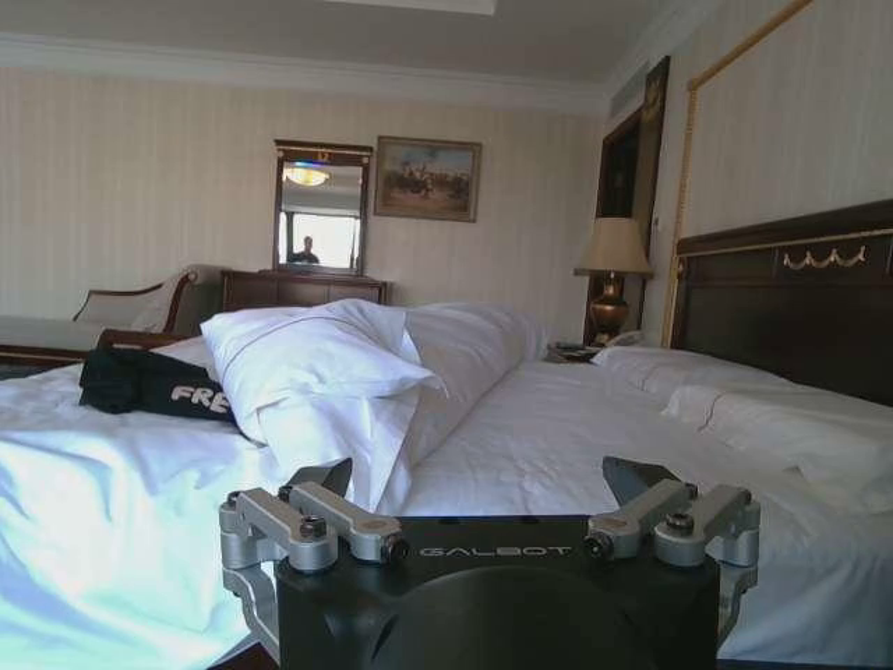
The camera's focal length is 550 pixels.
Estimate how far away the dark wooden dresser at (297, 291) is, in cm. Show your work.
True span ≈ 112.2 cm
Endpoints: (223, 291), (387, 291)
Apparent span = 387 − 223 = 164 px
Depth = focal length × true span / apparent span = 550 × 112.2 / 164 = 376.3 cm
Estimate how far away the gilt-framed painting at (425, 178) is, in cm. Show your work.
True span ≈ 76.2 cm
Endpoints: (377, 175), (477, 182)
Apparent span = √((477 − 377)² + (182 − 175)²) = 100 px
Depth = focal length × true span / apparent span = 550 × 76.2 / 100 = 419.1 cm
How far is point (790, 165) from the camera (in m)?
1.89
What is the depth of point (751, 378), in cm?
168.9
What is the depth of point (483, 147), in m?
4.17
